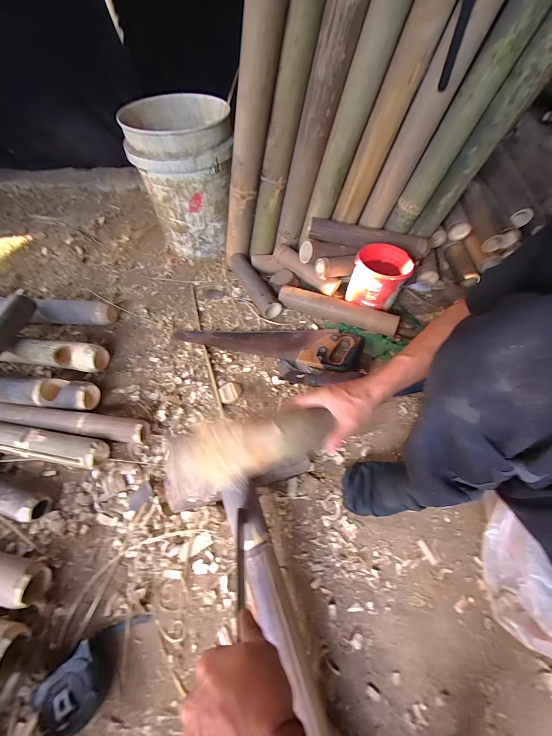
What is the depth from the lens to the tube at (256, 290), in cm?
88.3
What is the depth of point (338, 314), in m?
0.781
